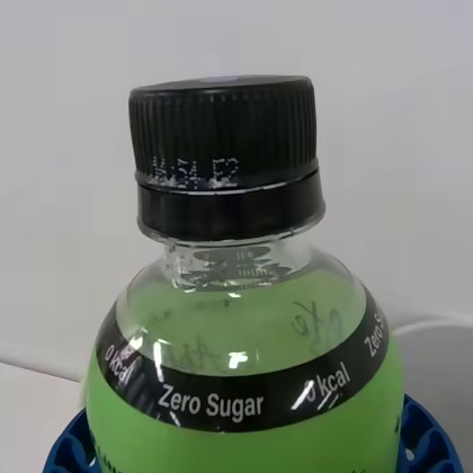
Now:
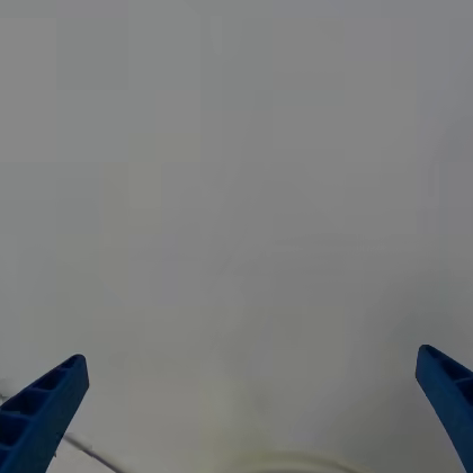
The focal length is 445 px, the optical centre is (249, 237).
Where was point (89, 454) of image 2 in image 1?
[36, 372]
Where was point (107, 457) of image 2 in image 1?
[54, 368]
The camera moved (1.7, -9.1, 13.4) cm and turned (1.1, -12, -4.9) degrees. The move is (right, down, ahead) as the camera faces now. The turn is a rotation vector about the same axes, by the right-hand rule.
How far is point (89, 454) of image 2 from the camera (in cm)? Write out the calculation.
In image 1: (36, 372)
Lens distortion: small
With the camera's turn undone = (36, 372) rotated by (-1.1, 12, 4.9) degrees = (131, 357)
Disparity in y = 357 − 454 = -97 px
Pixels from centre = 357 − 237 = 120 px
Depth = (focal length × move down − pixels from centre × move ahead) / disparity = (445 × (-9.1) − 120 × 13.4) / (-97) = (-4049.5 − 1608) / (-97) = -5657.5 / (-97) = 58.3 cm
